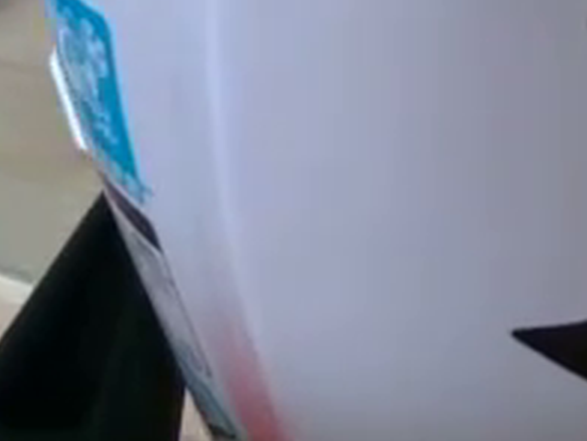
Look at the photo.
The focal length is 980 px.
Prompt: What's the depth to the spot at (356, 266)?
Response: Depth: 0.066 m.

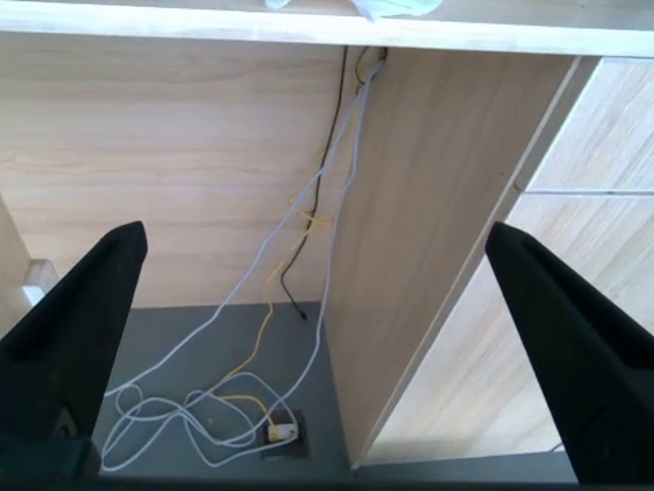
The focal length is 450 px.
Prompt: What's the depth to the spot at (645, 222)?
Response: Depth: 0.494 m.

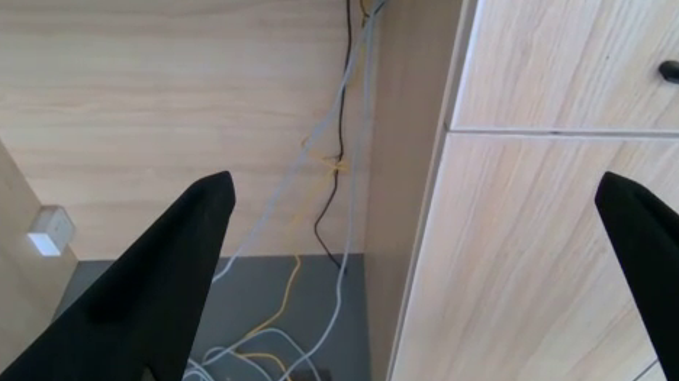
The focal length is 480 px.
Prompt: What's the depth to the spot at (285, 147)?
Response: Depth: 1.059 m.

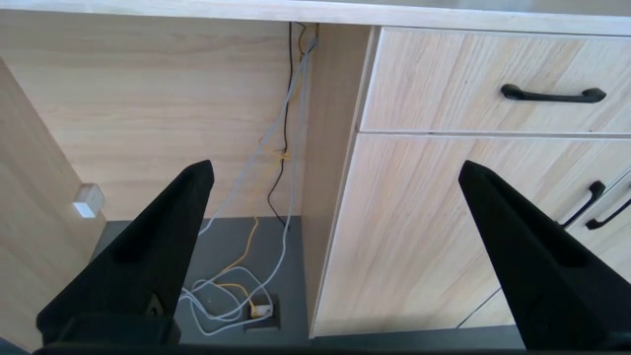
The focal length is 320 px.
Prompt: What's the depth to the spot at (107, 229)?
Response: Depth: 1.233 m.

